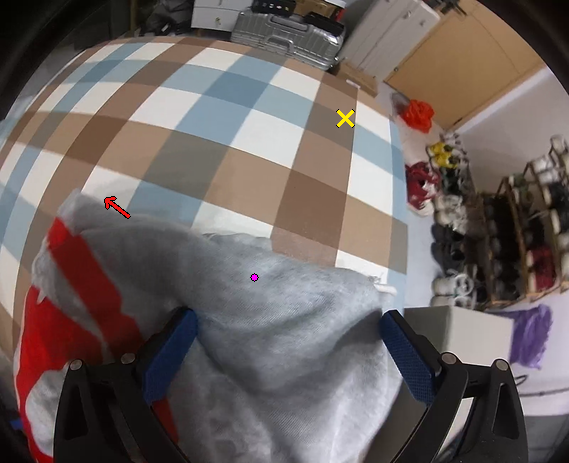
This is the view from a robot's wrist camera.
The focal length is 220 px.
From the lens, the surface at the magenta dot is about 0.104 m away.
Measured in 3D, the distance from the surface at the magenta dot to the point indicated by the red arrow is 0.127 m.
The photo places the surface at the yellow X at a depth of 0.218 m.
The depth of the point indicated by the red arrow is 0.118 m.
